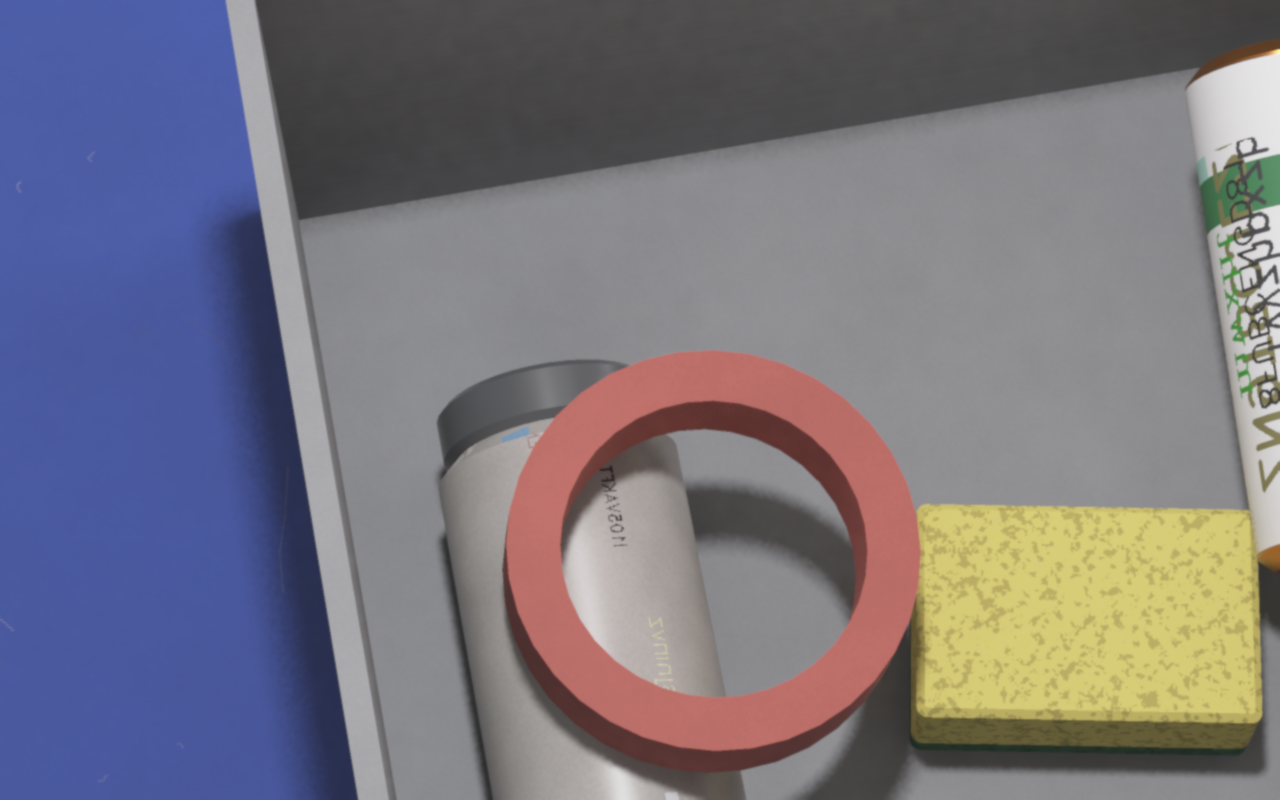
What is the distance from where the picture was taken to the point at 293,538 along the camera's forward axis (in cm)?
116.4

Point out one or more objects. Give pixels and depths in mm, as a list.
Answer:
- jar [606,578]: 1092 mm

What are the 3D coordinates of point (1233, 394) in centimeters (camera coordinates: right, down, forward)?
(15.3, -0.1, 112.2)

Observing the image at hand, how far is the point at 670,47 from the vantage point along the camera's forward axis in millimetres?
1130

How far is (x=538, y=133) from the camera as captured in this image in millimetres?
1167

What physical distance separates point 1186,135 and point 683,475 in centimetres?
17.1

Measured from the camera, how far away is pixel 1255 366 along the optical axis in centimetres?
110.9

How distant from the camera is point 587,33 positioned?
1.113 m

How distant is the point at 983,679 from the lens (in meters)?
1.112

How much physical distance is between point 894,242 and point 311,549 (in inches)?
7.10

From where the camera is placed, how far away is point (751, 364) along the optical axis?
108.4 cm

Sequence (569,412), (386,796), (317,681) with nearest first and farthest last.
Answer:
(386,796)
(569,412)
(317,681)

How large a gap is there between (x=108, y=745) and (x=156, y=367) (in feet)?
0.350

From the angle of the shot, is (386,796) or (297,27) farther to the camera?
(297,27)

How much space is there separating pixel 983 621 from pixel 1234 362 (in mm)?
93

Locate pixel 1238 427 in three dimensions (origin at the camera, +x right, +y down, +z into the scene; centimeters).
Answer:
(15.5, 0.7, 112.1)

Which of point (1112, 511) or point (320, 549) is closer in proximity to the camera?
point (320, 549)

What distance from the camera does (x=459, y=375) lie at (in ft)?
3.862
